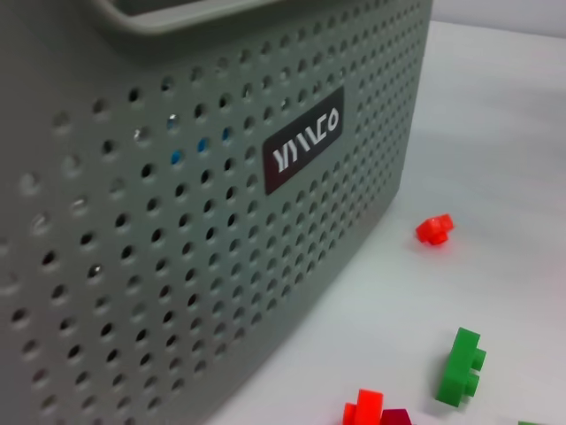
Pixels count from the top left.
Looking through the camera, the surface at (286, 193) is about 200 mm away.
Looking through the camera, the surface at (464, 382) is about 218 mm away.
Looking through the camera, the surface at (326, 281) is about 269 mm away.
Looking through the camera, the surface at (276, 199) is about 195 mm away.
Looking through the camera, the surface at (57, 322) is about 133 mm away.
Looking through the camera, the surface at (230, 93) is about 156 mm away.
